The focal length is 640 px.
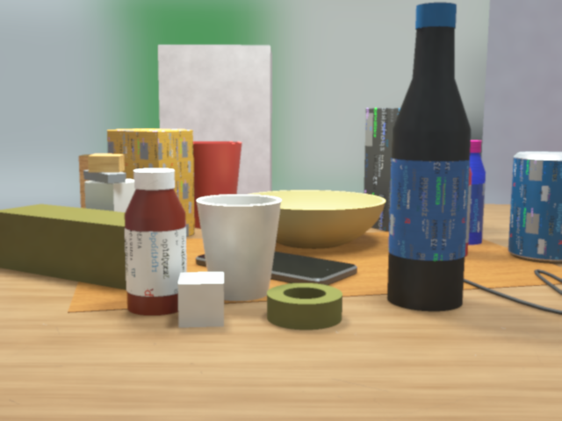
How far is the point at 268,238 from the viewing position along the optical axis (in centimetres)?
51.2

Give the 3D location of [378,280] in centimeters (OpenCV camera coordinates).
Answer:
(8.9, 6.4, 58.2)

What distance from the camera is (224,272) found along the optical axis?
1.673 feet

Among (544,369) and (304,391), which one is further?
(544,369)

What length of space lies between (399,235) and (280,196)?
338 mm

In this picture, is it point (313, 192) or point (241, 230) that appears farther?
point (313, 192)

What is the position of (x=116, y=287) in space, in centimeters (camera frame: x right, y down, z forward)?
(-14.1, 6.6, 55.0)

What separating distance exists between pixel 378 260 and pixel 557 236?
17.9 centimetres

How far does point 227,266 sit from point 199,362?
0.128 metres

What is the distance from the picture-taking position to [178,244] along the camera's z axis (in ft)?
1.569

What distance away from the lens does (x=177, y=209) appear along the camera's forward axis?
47.8 centimetres

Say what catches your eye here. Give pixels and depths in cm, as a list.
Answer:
- cup (240,241): 50.1 cm
- block (105,177): 63.3 cm
- bottle (429,174): 47.5 cm

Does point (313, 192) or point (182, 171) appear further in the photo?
point (313, 192)

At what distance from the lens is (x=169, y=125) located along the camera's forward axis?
94.00 inches

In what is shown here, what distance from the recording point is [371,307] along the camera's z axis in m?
0.502

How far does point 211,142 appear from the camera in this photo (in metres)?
0.883

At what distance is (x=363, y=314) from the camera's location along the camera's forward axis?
1.590 feet

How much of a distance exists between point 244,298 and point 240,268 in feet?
0.085
